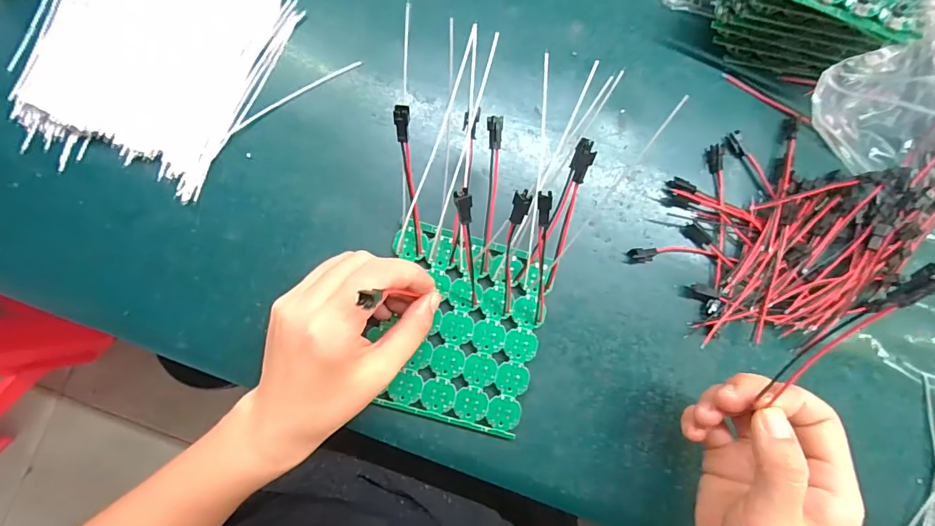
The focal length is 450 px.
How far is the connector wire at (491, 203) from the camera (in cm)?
27.6
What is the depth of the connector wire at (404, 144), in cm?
26.4
